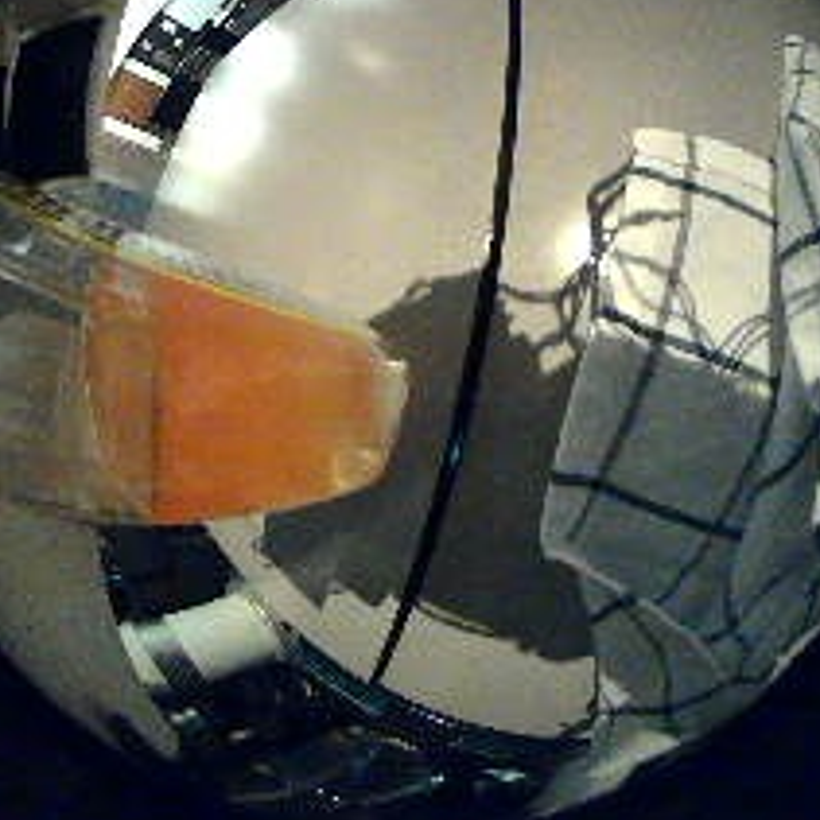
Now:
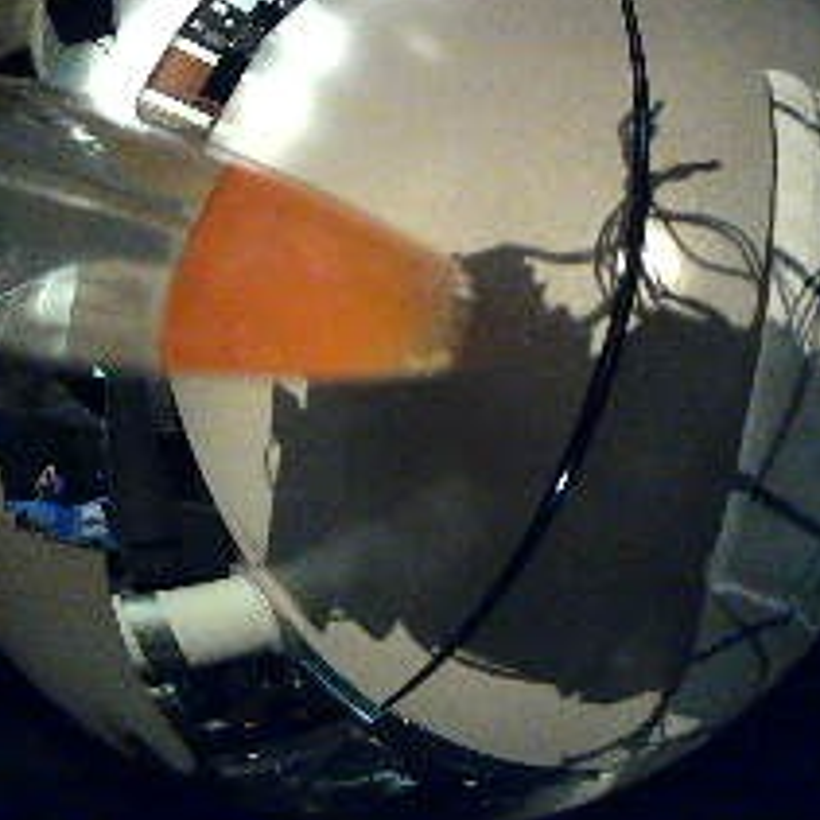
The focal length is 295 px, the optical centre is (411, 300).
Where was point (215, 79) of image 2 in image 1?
[168, 104]
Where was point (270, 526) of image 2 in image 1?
[257, 535]
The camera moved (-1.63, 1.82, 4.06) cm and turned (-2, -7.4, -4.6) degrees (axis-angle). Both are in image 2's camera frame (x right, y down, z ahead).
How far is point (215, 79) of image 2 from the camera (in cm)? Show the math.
In image 1: (168, 104)
Lens distortion: too large to triangulate
Estimated depth ≈ 161.3 cm
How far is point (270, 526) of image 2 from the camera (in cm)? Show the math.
In image 1: (257, 535)
Lens distortion: too large to triangulate
Estimated depth ≈ 14.2 cm
